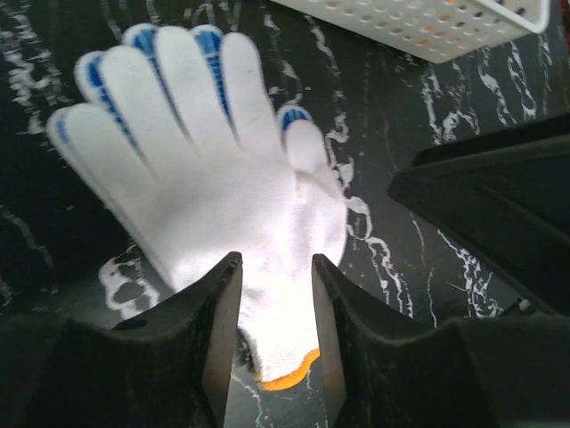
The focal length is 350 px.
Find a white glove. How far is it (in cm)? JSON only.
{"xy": [183, 147], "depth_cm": 19.9}
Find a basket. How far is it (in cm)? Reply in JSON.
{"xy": [434, 30], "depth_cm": 25.9}
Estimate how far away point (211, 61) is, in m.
0.211
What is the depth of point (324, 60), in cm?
26.2
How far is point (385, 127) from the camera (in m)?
0.290
